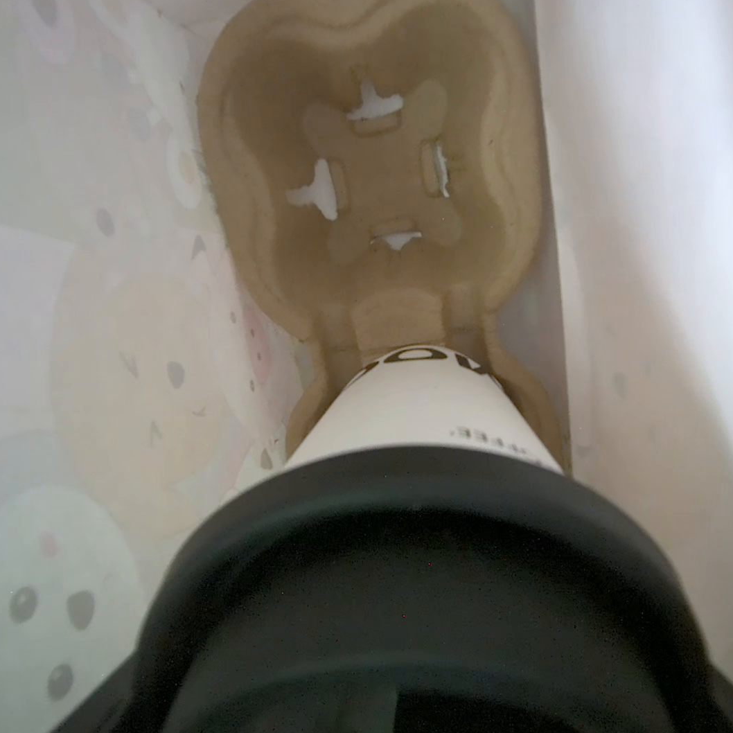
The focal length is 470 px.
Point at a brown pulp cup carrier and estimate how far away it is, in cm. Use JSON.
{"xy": [384, 259], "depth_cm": 16.0}
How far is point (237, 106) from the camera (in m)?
0.135
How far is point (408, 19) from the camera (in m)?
0.126
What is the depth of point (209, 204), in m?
0.140
